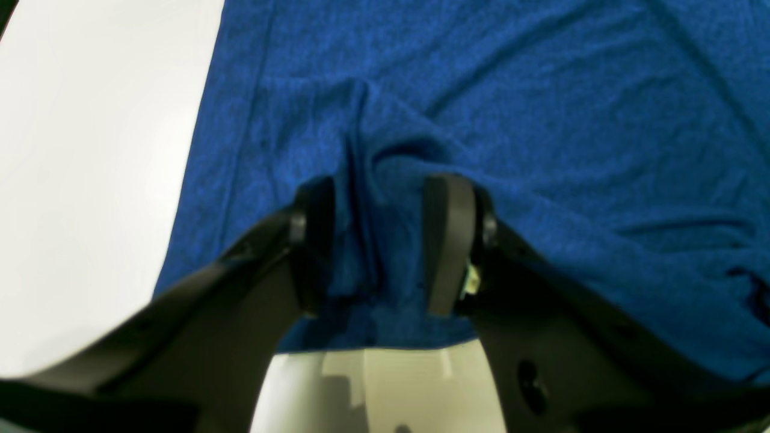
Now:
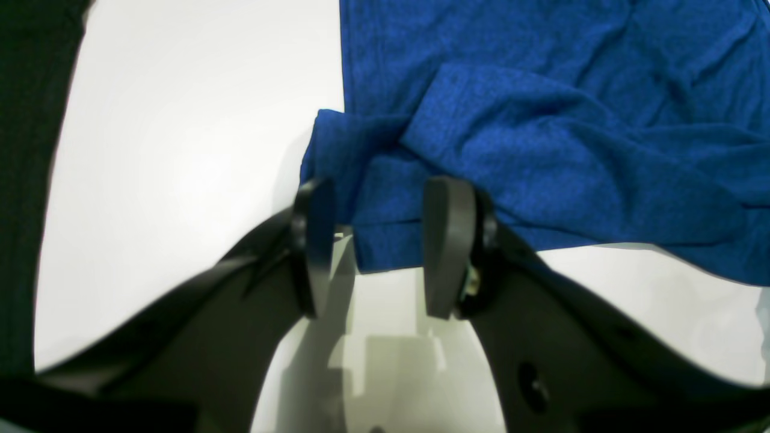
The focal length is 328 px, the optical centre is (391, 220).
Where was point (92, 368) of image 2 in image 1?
on the gripper
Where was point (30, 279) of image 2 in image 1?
out of view
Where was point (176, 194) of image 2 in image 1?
[67, 151]
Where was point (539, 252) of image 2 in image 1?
hidden
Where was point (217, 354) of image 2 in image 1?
on the gripper
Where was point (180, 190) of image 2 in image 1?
[71, 148]
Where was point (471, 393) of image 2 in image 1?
[400, 406]
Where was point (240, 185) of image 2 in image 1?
[144, 147]
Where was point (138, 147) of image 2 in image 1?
[30, 96]
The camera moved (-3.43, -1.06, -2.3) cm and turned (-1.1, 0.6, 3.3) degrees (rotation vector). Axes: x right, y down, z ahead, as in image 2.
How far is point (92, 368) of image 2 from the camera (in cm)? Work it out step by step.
In image 1: it moves with the camera, so can't triangulate
Depth: about 4.7 cm
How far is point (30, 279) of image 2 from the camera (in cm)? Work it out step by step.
In image 1: out of view, so can't triangulate
Depth: about 13.3 cm
